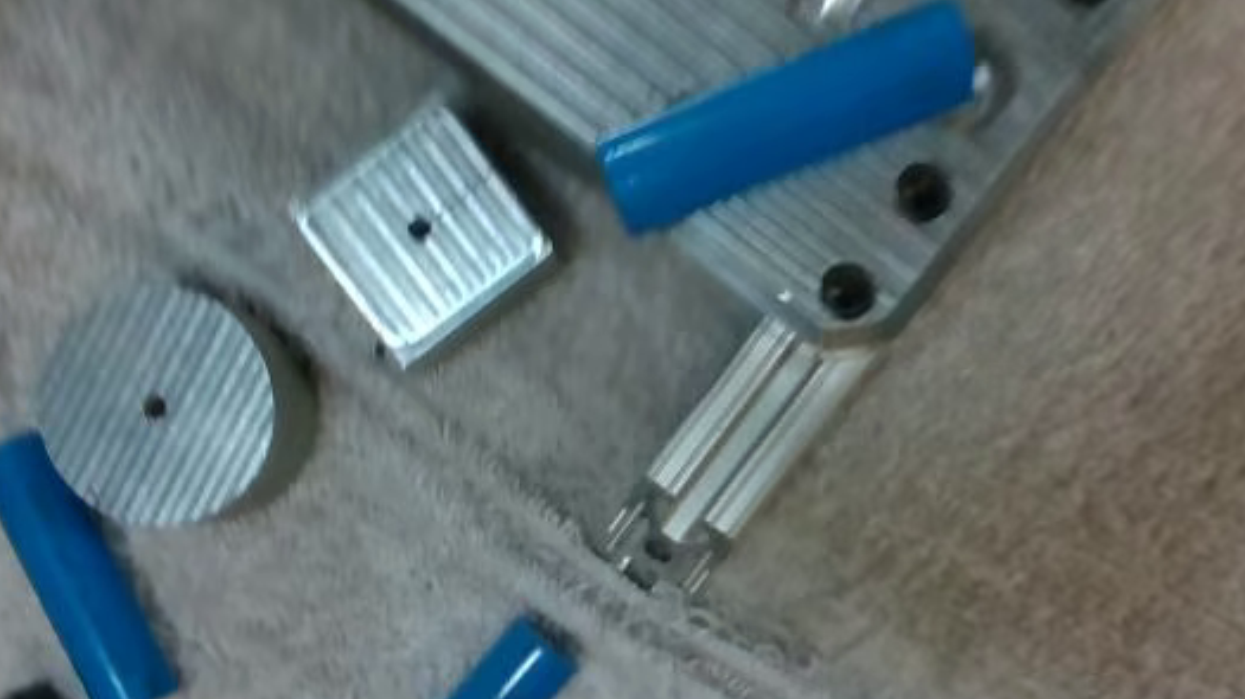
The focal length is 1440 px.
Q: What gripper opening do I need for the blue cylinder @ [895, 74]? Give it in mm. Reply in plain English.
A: The real-world width of the blue cylinder @ [895, 74] is close to 17 mm.
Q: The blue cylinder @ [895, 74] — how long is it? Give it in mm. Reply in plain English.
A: Lengthwise, the blue cylinder @ [895, 74] comes in at around 66 mm.
